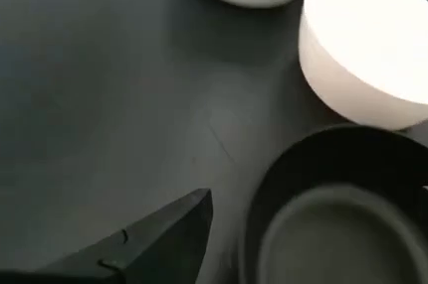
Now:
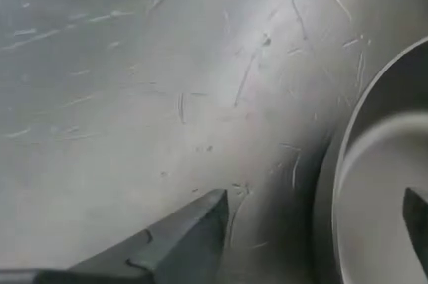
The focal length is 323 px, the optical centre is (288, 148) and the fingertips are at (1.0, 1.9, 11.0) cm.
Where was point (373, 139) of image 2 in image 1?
[292, 210]
